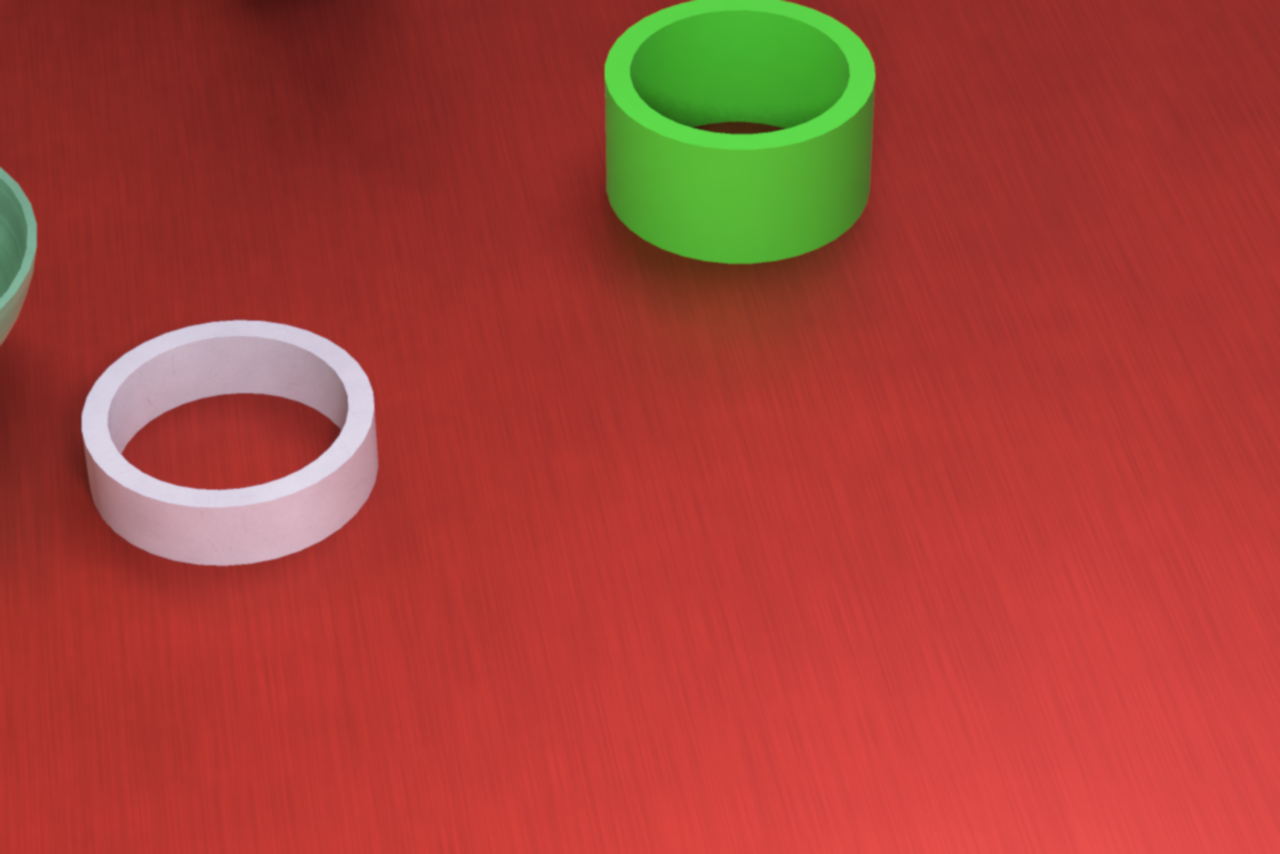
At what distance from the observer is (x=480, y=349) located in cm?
114.6

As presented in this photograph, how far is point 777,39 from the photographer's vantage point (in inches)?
48.01

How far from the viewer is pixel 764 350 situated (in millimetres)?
1145

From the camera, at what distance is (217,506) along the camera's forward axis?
1.050m

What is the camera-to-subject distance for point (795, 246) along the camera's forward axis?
46.52 inches

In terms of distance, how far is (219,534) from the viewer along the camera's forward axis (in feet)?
3.467

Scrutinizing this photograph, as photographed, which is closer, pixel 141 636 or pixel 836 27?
pixel 141 636

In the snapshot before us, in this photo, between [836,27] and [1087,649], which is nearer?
[1087,649]

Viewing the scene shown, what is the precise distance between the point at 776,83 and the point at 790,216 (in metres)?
0.079

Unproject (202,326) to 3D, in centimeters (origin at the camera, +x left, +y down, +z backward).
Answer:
(14.2, -3.3, -111.8)

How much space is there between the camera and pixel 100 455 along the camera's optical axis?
106.9cm

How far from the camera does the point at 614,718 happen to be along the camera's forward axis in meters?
1.013

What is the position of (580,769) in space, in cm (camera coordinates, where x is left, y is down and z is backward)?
(1.7, 9.9, -99.7)

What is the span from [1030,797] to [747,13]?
0.348 m

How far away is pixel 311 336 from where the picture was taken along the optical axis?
43.84 inches

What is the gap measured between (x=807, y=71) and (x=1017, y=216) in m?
0.092

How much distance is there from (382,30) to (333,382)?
0.759ft

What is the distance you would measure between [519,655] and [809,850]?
0.116m

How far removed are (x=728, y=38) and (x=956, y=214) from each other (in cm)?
10.4

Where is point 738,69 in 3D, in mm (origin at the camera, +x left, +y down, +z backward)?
(-35, -128, -1231)
